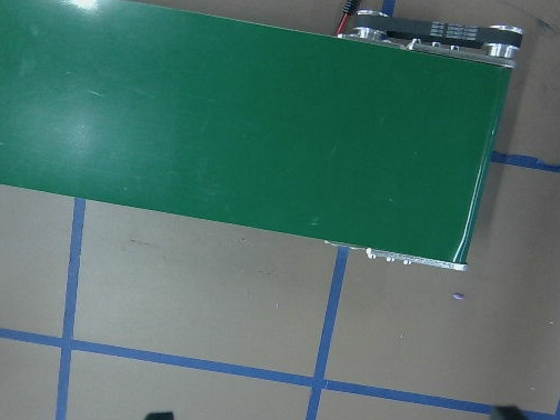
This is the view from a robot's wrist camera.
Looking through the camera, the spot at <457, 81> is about 377 mm away.
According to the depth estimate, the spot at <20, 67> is 390 mm from the camera.
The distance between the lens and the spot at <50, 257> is 483 mm.
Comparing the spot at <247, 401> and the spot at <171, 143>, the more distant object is the spot at <247, 401>.
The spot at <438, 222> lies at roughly 391 mm from the camera.
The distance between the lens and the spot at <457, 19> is 436 mm.
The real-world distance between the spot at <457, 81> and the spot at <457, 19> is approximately 92 mm.
